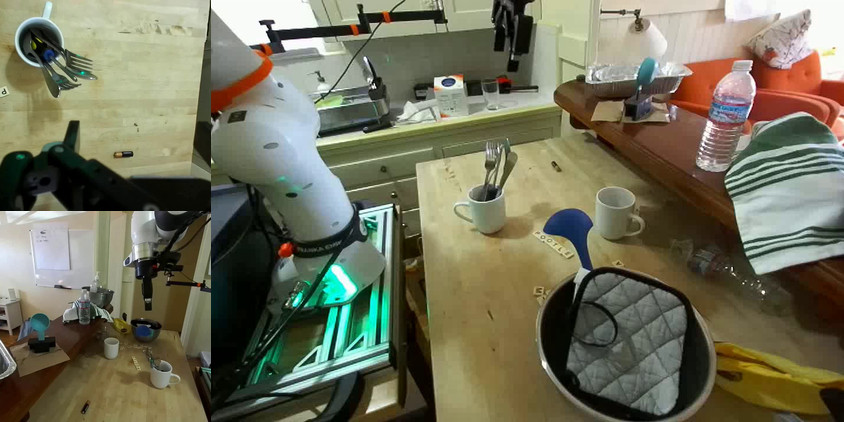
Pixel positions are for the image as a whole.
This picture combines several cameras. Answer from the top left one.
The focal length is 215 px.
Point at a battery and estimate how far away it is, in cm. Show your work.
Position in the image: (123, 154)
Edges: (113, 155), (133, 153)
Size in pixels = √((133 - 113)² + (155 - 153)²) = 20 px
Physical size ≈ 5.4 cm
Distance = focal length × physical size / size in pixels = 215 × 5.4 / 20 = 58.0 cm
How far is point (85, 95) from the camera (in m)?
0.509
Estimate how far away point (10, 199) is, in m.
0.080
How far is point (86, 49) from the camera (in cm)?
49.0
